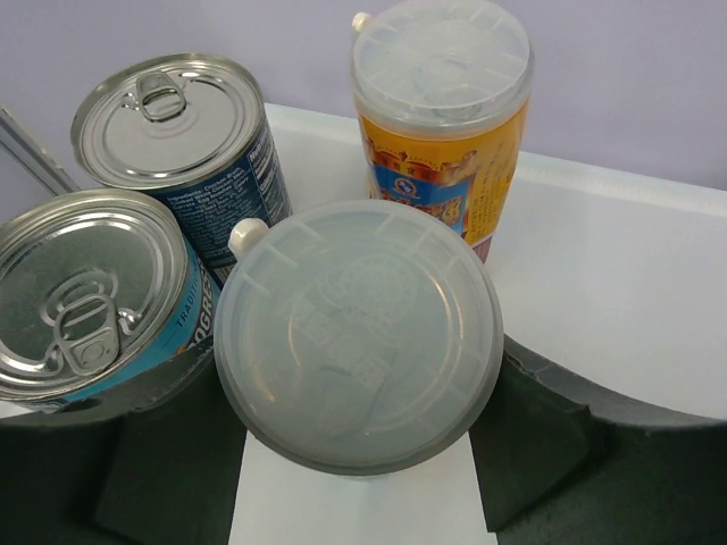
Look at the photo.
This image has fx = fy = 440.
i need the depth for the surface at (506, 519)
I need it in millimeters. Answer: 97 mm.
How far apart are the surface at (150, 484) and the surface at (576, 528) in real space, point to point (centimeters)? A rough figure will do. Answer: 7 cm.
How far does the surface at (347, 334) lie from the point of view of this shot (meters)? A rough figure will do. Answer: 0.10 m.
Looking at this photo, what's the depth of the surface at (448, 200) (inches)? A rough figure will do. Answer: 7 in.
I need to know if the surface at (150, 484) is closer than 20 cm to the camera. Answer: Yes.
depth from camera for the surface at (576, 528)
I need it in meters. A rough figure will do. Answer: 0.07 m.
